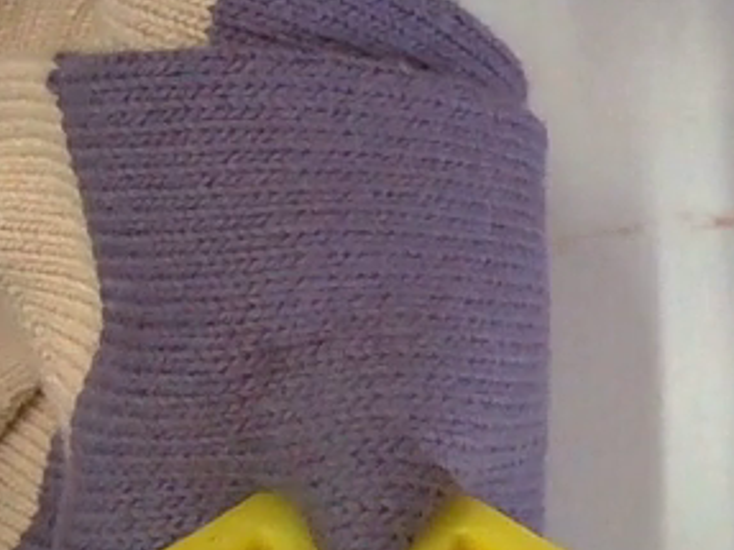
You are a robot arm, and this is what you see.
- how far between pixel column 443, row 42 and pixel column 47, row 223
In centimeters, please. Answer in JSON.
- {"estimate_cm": 4.4}
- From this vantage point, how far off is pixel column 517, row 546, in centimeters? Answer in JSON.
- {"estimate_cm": 8.3}
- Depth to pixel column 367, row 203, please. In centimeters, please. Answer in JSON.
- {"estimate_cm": 9.4}
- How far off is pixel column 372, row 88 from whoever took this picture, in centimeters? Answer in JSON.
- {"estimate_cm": 9.4}
